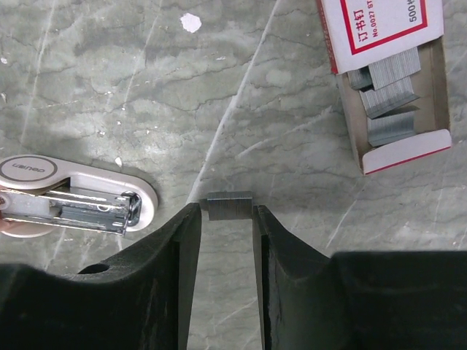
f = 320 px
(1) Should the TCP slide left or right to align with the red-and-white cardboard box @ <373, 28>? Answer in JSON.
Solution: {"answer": "right"}
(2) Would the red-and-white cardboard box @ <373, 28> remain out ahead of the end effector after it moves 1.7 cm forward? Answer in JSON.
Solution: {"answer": true}
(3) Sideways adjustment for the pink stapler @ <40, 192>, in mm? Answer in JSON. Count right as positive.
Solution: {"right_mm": -74}
